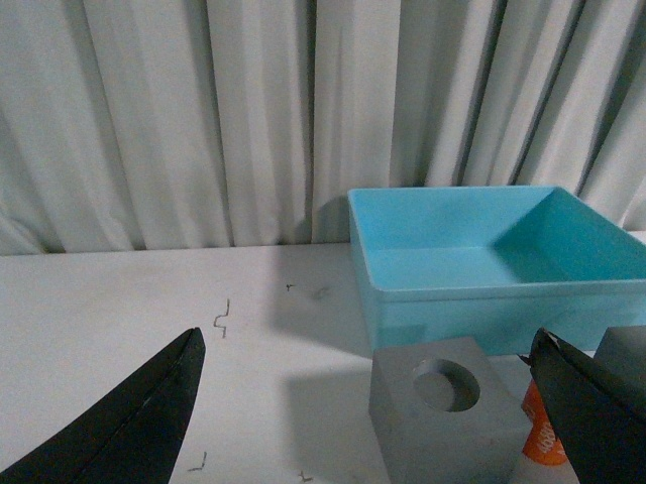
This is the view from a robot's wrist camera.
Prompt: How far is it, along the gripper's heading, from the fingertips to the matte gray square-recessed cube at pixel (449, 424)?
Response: About 0.101 m along the axis.

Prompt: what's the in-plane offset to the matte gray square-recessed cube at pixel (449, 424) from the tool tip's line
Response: Needs 0.079 m to the right and 0.174 m down to point at the matte gray square-recessed cube at pixel (449, 424).

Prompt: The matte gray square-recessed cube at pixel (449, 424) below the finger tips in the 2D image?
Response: Yes.

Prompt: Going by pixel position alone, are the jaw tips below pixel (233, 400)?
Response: No.

